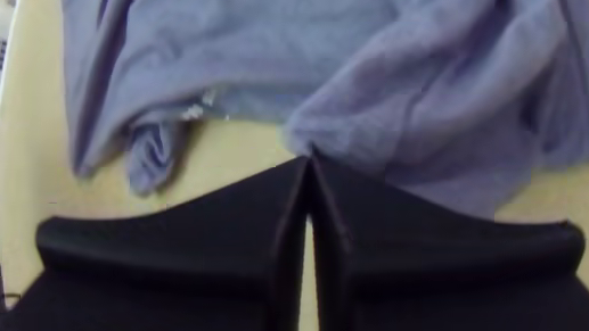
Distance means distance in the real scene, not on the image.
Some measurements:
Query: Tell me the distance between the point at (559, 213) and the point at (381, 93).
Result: about 12.3 cm
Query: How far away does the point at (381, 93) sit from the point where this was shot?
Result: about 16.1 cm
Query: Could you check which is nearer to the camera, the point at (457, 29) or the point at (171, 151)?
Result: the point at (457, 29)
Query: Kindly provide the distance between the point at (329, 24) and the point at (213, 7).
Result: about 8.5 cm
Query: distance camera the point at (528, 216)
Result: about 18.2 cm
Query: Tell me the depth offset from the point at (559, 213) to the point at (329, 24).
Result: about 3.8 cm
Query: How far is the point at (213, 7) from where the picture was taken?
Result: about 24.4 cm
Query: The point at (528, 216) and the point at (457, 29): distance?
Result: about 10.7 cm
